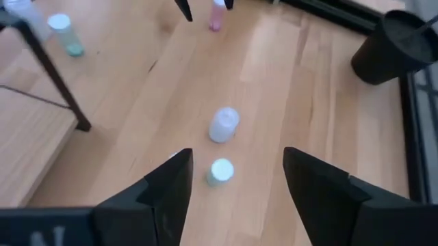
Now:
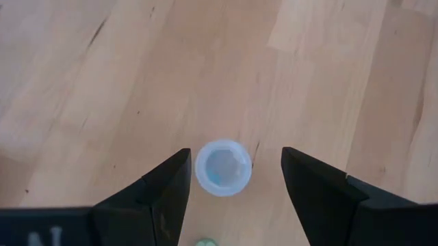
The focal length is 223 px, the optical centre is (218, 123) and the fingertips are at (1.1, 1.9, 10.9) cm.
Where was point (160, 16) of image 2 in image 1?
[185, 62]
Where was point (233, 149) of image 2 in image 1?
[229, 114]
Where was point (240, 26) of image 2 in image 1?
[225, 69]
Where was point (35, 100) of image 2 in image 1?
[117, 98]
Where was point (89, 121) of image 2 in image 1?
[149, 109]
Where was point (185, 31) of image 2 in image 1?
[198, 69]
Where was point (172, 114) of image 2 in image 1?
[194, 106]
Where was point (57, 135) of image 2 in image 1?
[132, 115]
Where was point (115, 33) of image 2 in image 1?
[162, 68]
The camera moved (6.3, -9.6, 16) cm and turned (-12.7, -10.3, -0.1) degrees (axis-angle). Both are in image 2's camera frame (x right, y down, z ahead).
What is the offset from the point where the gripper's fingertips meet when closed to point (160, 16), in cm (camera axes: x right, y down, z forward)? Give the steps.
In image 1: (185, 62)
Lens distortion: small
Without the rotation = (185, 62) rotated by (12.7, 10.3, 0.1) degrees = (224, 5)
Disparity in x = 224 - 160 = 64 px
Pixels from centre = 224 - 218 = 6 px
Depth = (focal length * move right - pixels from centre * move ahead) / disparity = (223 * 6.3 - 6 * 16) / 64 = (1404.9 - 96) / 64 = 1308.9 / 64 = 20.5 cm
Right of the camera = (x - centre x) * depth / focal length = (160 - 218) * 20.5 / 223 = -5.3 cm
Down from the camera = (y - centre y) * depth / focal length = (16 - 123) * 20.5 / 223 = -9.8 cm
From the fingertips = (right, down, depth) - fingertips = (-5.3, -9.8, 20.5) - (1.1, 1.9, 10.9) = (-6.4, -11.7, 9.6) cm
Between the fingers? no
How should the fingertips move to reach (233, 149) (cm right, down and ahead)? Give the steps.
In image 1: (229, 114)
Lens distortion: small
Without the rotation = (229, 114) rotated by (12.7, 10.3, 0.1) degrees = (271, 62)
Disparity in y = 62 - 149 = -87 px
Pixels from centre = 62 - 123 = -61 px
Depth = (focal length * move down - pixels from centre * move ahead) / disparity = (223 * (-9.6) - (-61) * 16) / (-87) = (-2140.8 - (-976)) / (-87) = -1164.8 / (-87) = 13.4 cm
Right of the camera = (x - centre x) * depth / focal length = (233 - 218) * 13.4 / 223 = 0.9 cm
Down from the camera = (y - centre y) * depth / focal length = (149 - 123) * 13.4 / 223 = 1.6 cm
From the fingertips = (right, down, depth) - fingertips = (0.9, 1.6, 13.4) - (1.1, 1.9, 10.9) = (-0.2, -0.3, 2.5) cm
Between the fingers? no
